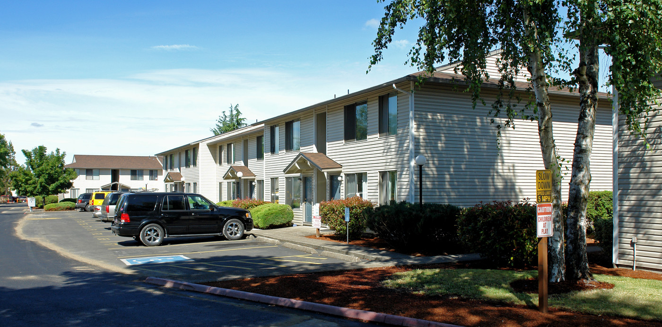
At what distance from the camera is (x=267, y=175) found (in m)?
27.1

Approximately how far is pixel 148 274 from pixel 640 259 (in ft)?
36.4

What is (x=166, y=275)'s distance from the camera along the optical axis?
35.8 feet

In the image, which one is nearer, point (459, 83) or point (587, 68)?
point (587, 68)

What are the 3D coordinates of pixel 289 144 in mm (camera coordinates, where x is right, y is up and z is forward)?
(-2206, 1033, 25016)

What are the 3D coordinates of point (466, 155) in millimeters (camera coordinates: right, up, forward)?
(5061, 282, 17469)

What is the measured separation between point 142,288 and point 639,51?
34.4 feet

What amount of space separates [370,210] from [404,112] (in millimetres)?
4030

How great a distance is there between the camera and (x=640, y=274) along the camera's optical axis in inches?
381

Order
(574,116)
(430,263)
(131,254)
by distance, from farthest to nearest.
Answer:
1. (574,116)
2. (131,254)
3. (430,263)

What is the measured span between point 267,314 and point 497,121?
526 inches

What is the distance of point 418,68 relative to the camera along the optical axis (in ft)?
37.5

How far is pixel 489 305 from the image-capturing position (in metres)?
7.51

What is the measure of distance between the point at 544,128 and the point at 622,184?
10.5ft

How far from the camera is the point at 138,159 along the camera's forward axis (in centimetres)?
7250

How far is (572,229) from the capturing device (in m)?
8.84

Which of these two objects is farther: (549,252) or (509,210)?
(509,210)

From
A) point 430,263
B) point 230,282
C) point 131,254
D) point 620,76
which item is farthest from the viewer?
point 131,254

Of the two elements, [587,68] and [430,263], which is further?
[430,263]

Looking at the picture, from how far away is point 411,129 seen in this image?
53.4 feet

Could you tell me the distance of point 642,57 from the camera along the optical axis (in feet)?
27.6

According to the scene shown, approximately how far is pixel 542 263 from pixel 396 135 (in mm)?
10525

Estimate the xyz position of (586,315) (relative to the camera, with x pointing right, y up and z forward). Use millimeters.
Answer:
(3655, -2177, 6711)
